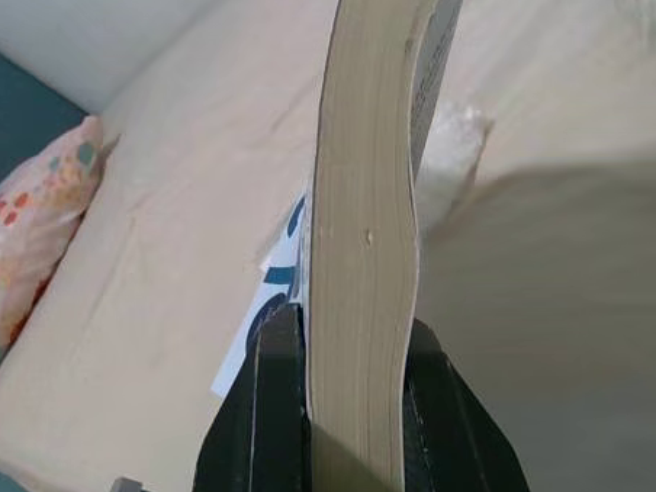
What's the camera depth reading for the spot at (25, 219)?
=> about 1.120 m
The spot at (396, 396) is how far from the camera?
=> about 0.072 m
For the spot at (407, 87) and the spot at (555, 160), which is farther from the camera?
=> the spot at (555, 160)
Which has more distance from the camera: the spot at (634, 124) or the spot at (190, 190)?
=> the spot at (190, 190)
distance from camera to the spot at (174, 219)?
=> about 0.758 m
